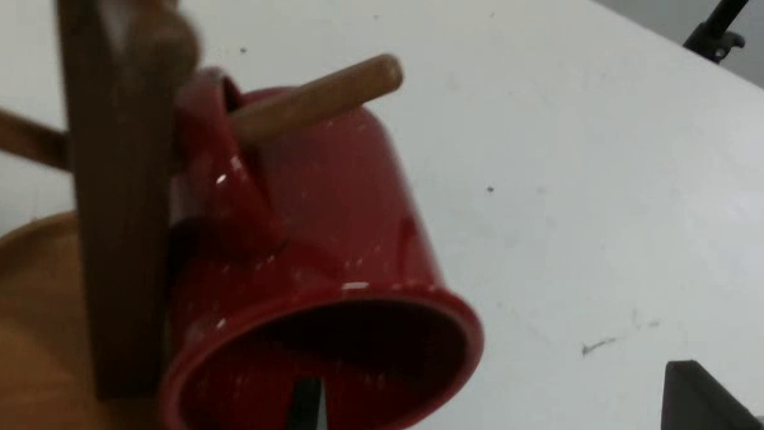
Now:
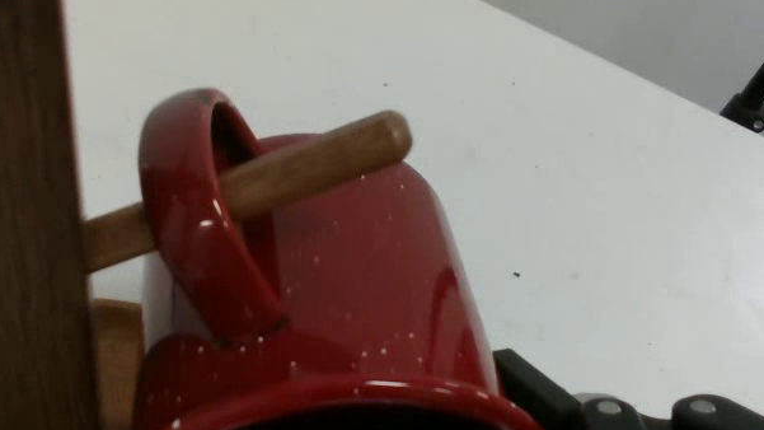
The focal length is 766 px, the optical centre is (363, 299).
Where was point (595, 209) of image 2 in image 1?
[561, 131]
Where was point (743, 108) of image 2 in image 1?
[706, 37]
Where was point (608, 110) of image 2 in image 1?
[576, 40]
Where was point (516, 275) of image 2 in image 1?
[490, 190]
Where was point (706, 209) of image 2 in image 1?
[659, 131]
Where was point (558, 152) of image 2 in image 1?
[530, 79]
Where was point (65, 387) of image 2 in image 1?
[146, 263]
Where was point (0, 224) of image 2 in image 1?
[119, 137]
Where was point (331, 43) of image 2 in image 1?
out of view
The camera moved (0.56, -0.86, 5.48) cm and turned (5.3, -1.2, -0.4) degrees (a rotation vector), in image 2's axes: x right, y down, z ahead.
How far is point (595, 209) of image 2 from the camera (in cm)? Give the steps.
Match in image 1: (561, 131)
Lens distortion: small
Corrected for the turn = (561, 131) rotated by (-5.3, 1.2, 0.4) degrees = (576, 205)
Disparity in x = 576 - 595 = -19 px
Pixels from centre = 576 - 363 = 213 px
Depth = (focal length * move right - pixels from centre * move ahead) / disparity = (766 * 0.56 - 213 * 5.48) / (-19) = (428.96 - 1167.24) / (-19) = -738.28 / (-19) = 38.9 cm
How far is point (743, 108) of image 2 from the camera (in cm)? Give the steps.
Match in image 1: (706, 37)
Lens distortion: small
Corrected for the turn = (706, 37) rotated by (-5.3, 1.2, 0.4) degrees = (718, 114)
Disparity in x = 718 - 743 = -25 px
Pixels from centre = 718 - 363 = 355 px
Depth = (focal length * move right - pixels from centre * move ahead) / disparity = (766 * 0.56 - 355 * 5.48) / (-25) = (428.96 - 1945.4) / (-25) = -1516.44 / (-25) = 60.7 cm
